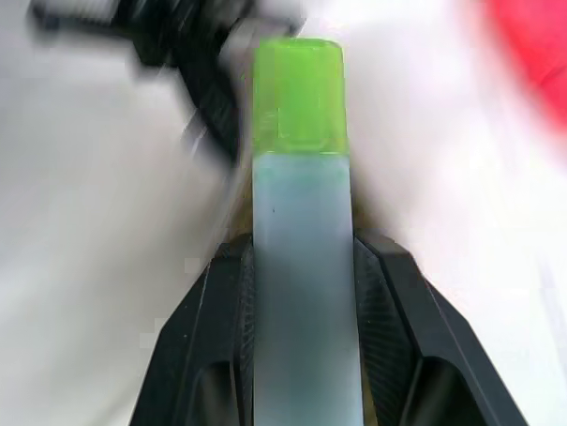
<question>At what distance from the camera does the spot at (281,136) appear? No need to be exact. Reply in plain English.</question>
<answer>The distance from the camera to the spot at (281,136) is 92 mm.</answer>
<question>At what distance from the camera does the spot at (208,126) appear? No need to be exact. Reply in plain English.</question>
<answer>The distance from the camera to the spot at (208,126) is 145 mm.</answer>
<question>At what distance from the camera does the spot at (294,251) appear? No need to be exact. Reply in plain English.</question>
<answer>The distance from the camera to the spot at (294,251) is 85 mm.</answer>
<question>At what distance from the camera does the spot at (291,226) appear? No need to be exact. Reply in plain English.</question>
<answer>The distance from the camera to the spot at (291,226) is 86 mm.</answer>
<question>At what distance from the camera does the spot at (304,164) appear? No need to be exact. Reply in plain English.</question>
<answer>The distance from the camera to the spot at (304,164) is 90 mm.</answer>
<question>At what distance from the camera does the spot at (328,217) appear? No need to be exact. Reply in plain English.</question>
<answer>The distance from the camera to the spot at (328,217) is 87 mm.</answer>
<question>What depth does the camera see the spot at (305,307) at? No need to be exact. Reply in plain English.</question>
<answer>The z-distance from the camera to the spot at (305,307) is 83 mm.</answer>
